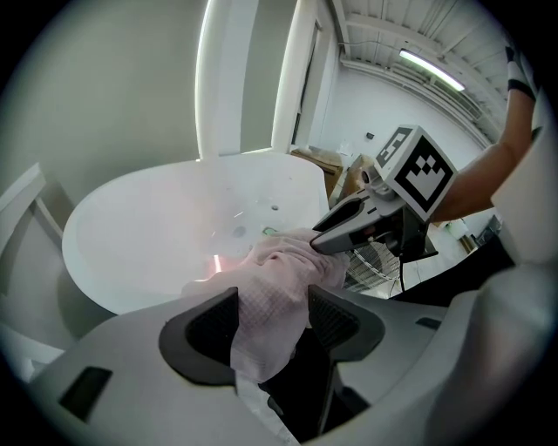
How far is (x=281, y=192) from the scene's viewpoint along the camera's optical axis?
109.7 cm

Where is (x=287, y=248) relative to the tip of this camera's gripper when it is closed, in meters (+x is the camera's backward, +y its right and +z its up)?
(-0.059, 0.007, 0.021)

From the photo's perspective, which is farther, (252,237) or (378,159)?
(252,237)

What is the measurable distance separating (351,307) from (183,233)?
665 mm

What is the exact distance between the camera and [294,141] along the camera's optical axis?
6.692 ft

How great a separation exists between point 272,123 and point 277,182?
0.805 m

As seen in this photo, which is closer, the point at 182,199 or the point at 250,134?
the point at 182,199

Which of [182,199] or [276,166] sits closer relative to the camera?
[182,199]

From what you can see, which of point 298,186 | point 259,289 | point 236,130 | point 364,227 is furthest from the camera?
point 298,186

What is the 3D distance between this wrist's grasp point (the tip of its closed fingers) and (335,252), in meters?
0.088

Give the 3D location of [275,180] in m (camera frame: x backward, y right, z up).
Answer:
(-1.078, 0.001, 0.369)

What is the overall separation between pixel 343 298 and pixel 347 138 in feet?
11.868

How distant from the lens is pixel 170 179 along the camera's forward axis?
46.7 centimetres

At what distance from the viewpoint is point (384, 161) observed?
4.22 inches

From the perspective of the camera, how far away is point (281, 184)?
108.4cm

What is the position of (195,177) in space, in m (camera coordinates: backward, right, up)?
(-0.589, -0.408, 0.240)

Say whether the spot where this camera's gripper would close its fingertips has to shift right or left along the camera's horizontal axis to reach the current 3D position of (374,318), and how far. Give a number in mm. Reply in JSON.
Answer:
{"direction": "right", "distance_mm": 34}

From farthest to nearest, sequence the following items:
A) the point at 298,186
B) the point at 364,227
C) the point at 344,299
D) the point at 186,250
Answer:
the point at 298,186 > the point at 186,250 > the point at 364,227 > the point at 344,299

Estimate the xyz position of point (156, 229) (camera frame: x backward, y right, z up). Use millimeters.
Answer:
(-407, -464, -21)

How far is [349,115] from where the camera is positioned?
7.264ft

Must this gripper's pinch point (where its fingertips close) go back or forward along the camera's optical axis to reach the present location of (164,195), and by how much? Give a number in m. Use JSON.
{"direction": "forward", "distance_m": 0.335}

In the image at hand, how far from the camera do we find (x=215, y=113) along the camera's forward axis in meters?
0.555

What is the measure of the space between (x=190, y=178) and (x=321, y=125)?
278.0cm

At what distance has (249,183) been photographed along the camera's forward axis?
0.974 meters

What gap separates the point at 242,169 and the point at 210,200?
33.3 cm

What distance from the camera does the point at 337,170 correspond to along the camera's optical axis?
97.0 cm

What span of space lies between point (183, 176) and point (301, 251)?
64.3 centimetres
